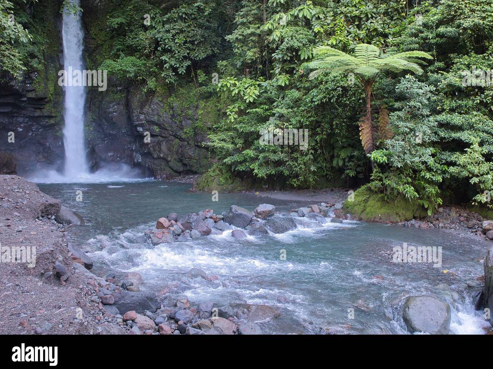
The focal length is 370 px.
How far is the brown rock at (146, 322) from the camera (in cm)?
487.9
